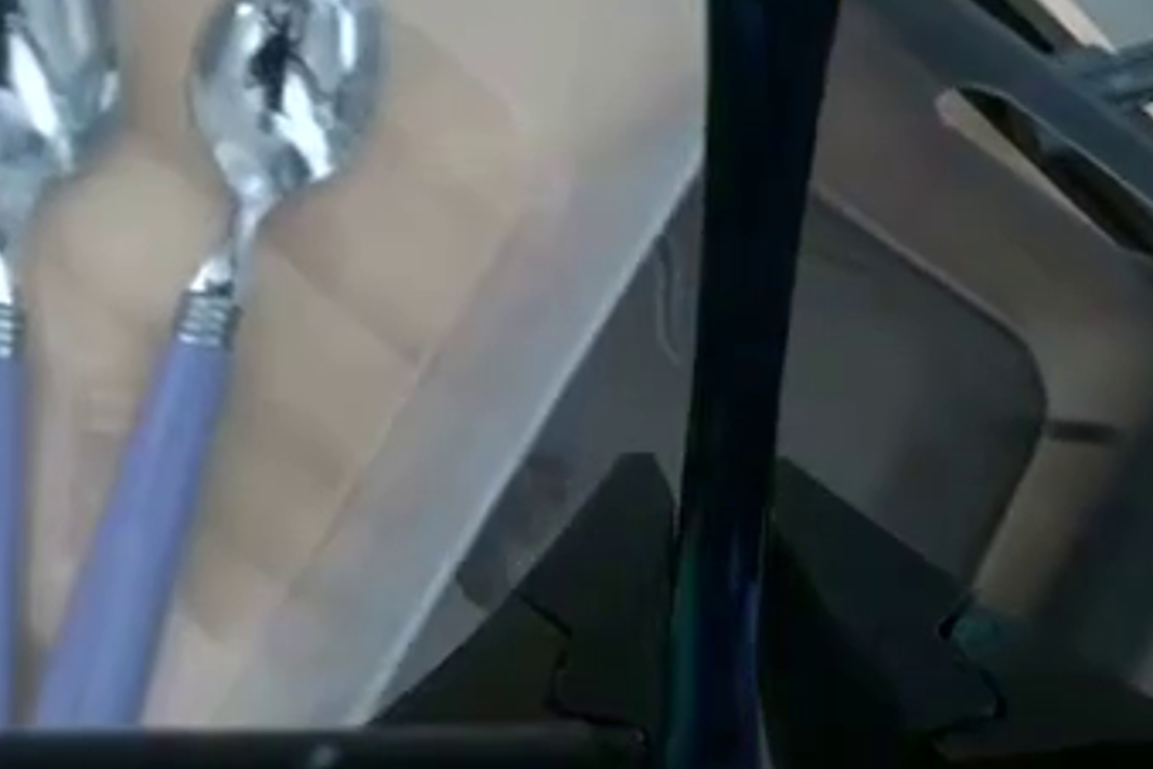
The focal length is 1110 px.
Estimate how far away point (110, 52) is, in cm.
20.9
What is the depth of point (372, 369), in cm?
23.0
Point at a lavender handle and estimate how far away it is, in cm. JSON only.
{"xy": [93, 692], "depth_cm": 20.6}
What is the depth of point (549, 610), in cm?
7.2
